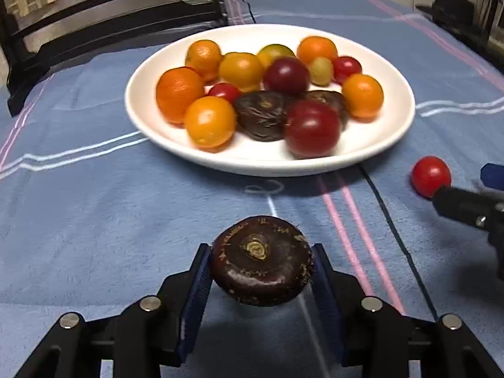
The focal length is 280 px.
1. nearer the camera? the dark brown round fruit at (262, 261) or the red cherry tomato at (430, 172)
The dark brown round fruit.
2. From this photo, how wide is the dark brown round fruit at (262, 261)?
4.1cm.
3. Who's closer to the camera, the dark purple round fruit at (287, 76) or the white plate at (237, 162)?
The white plate.
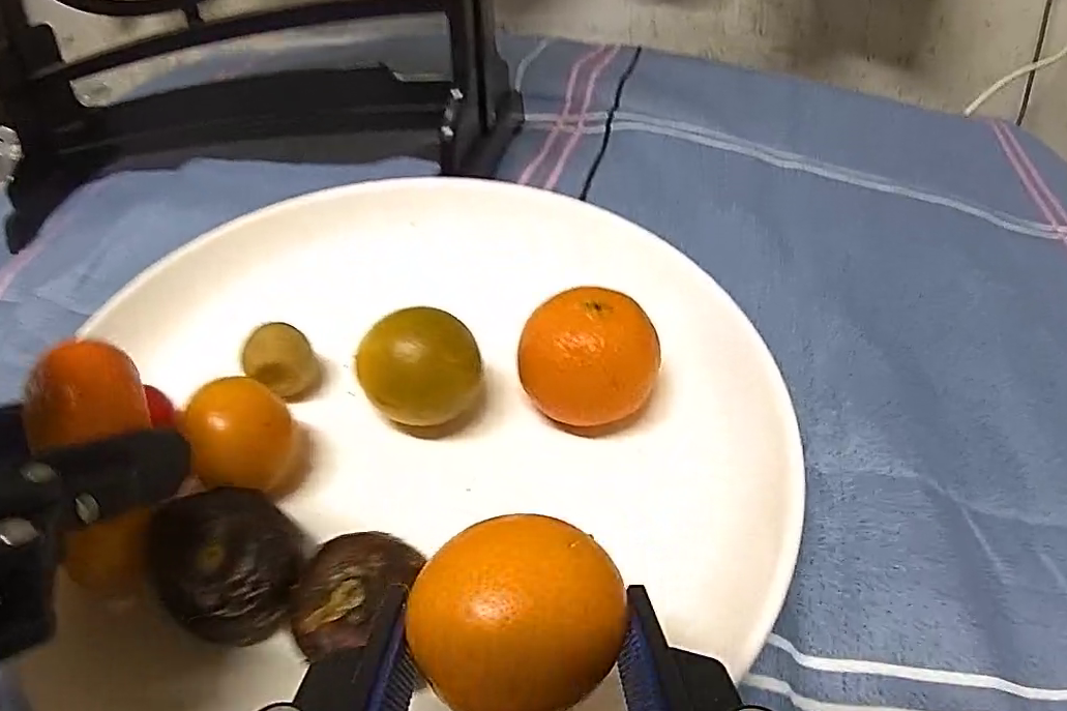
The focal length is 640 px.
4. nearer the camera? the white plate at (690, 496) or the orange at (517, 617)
The orange.
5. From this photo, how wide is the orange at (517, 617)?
3.7cm.
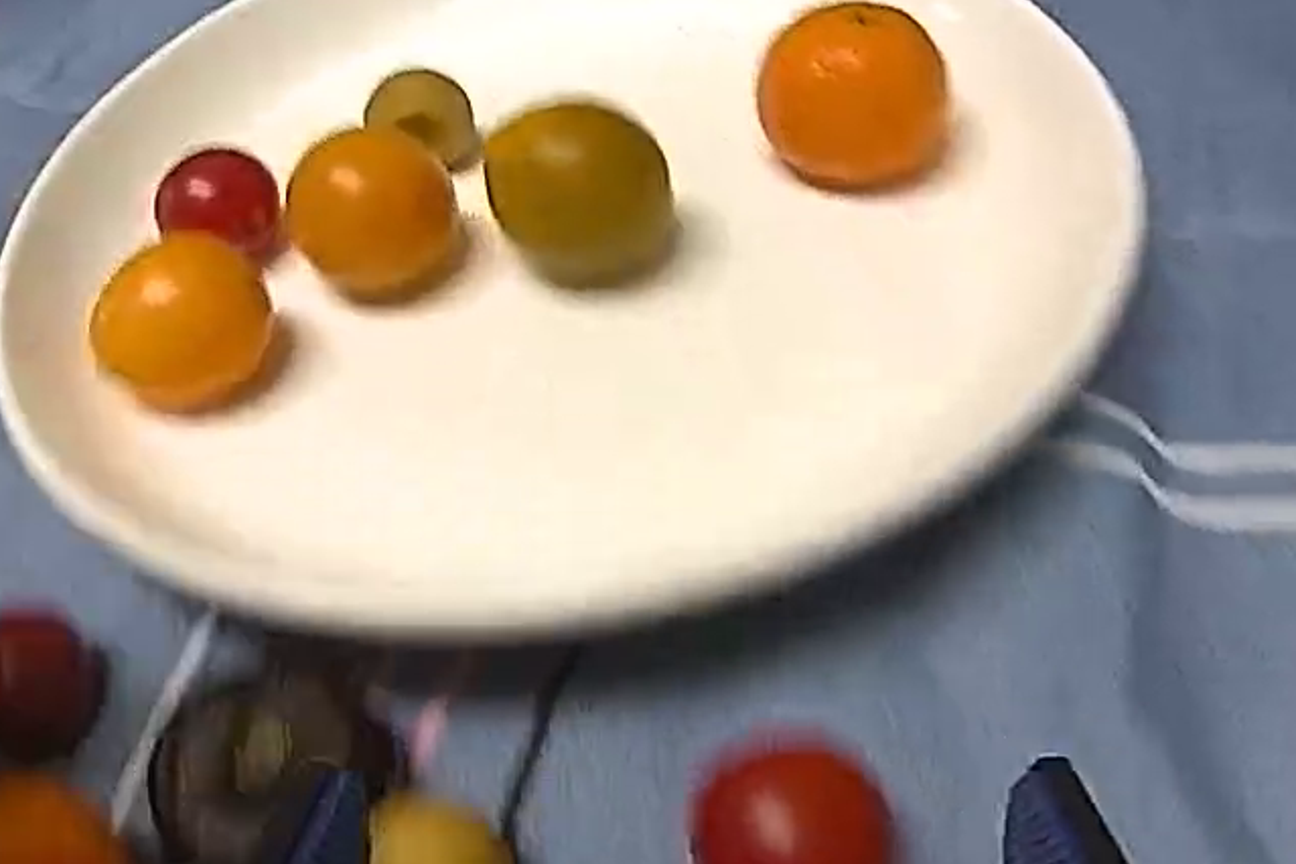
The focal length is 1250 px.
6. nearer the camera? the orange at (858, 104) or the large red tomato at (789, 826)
The large red tomato.
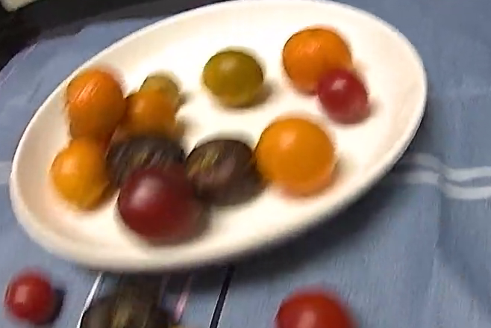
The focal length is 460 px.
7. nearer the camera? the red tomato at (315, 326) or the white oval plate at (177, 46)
The red tomato.
